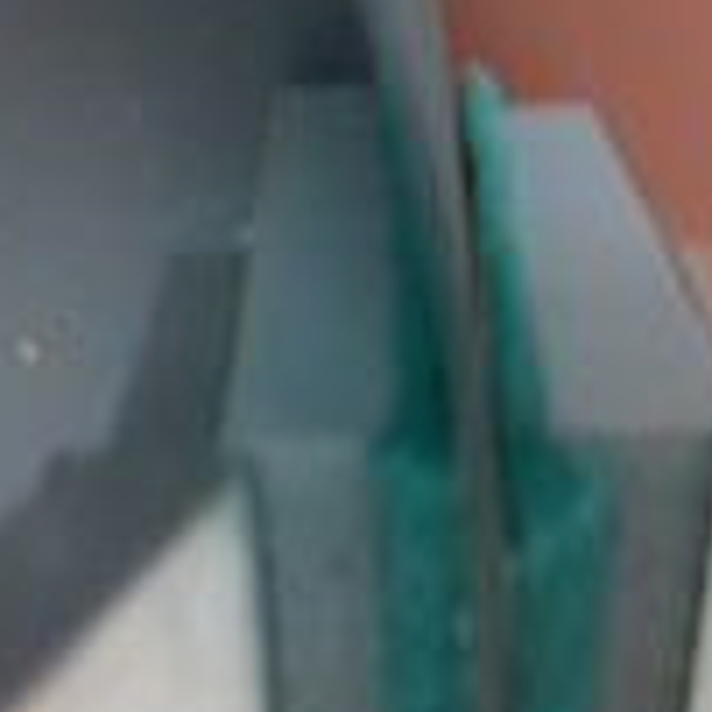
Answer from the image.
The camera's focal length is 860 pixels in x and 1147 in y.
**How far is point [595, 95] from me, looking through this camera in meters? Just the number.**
0.121

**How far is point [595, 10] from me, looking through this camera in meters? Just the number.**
0.118

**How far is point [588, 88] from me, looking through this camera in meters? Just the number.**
0.121

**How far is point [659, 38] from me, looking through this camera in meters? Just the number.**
0.120

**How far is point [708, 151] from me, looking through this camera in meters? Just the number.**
0.125

